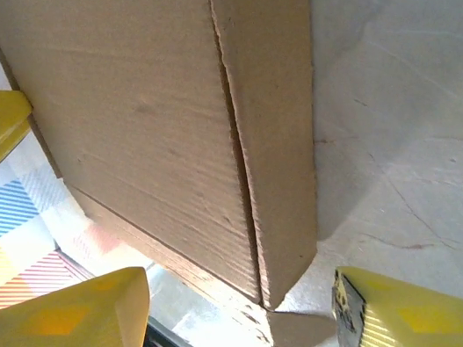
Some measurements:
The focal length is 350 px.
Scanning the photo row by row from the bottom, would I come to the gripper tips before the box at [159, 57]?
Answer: yes
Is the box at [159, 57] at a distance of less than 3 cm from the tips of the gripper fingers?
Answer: no
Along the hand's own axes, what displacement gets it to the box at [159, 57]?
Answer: left: 2.6 cm, up: 5.1 cm, forward: 4.8 cm
